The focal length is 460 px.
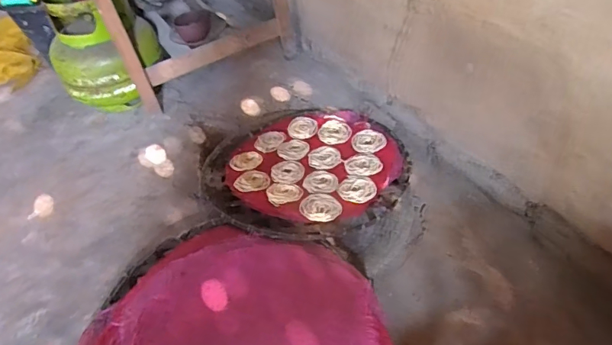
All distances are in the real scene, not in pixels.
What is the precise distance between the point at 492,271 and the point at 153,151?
775mm

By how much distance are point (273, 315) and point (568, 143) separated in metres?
0.490

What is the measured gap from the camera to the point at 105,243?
0.888m

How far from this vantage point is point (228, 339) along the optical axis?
2.136 ft

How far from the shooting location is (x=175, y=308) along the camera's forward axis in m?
0.693

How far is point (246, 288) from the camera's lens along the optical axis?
706 mm

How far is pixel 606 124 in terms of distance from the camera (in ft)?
1.980

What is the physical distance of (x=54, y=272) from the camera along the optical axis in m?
0.856

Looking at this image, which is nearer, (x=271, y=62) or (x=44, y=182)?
(x=44, y=182)

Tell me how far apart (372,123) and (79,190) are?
0.664 meters

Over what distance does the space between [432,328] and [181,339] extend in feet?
1.201

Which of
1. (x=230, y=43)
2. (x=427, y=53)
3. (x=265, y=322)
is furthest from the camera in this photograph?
(x=230, y=43)

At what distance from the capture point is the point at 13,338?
770mm

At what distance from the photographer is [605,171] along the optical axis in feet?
2.079

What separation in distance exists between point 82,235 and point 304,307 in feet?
1.693

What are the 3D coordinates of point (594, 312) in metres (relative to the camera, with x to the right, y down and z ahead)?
(0.412, 0.200, 0.663)

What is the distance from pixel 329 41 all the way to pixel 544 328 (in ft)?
2.645

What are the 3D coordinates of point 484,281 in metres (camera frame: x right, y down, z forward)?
(0.285, 0.173, 0.738)

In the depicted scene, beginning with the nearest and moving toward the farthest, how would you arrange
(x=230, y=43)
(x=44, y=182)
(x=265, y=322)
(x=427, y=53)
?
(x=265, y=322), (x=427, y=53), (x=44, y=182), (x=230, y=43)

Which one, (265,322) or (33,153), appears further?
(33,153)

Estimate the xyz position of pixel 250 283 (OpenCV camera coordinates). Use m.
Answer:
(-0.085, 0.170, 0.711)

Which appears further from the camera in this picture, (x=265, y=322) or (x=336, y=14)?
(x=336, y=14)

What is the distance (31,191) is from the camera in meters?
1.043
